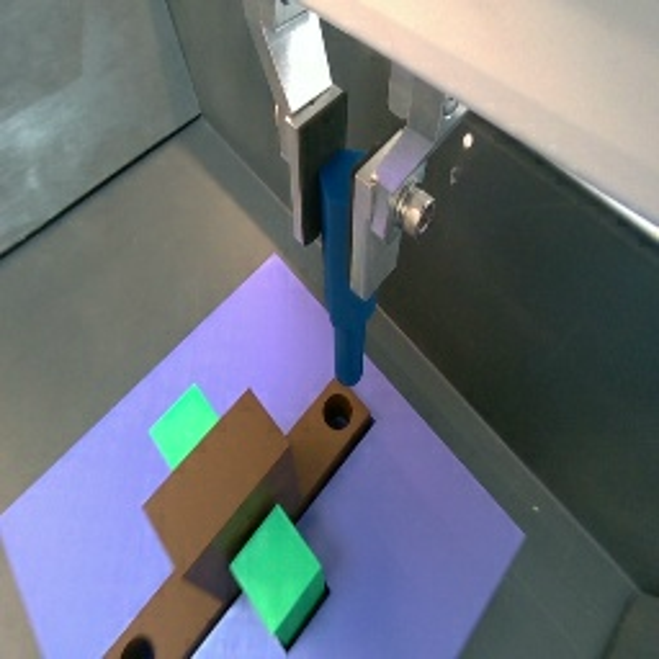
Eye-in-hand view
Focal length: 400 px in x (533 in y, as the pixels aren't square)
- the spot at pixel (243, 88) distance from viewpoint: 40.3 centimeters
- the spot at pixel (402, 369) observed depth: 34.1 centimeters
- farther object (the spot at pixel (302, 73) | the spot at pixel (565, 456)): the spot at pixel (565, 456)
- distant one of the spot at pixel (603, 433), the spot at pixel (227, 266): the spot at pixel (227, 266)
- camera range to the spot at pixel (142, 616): 21.4 centimeters
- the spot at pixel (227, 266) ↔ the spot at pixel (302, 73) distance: 27.9 centimeters
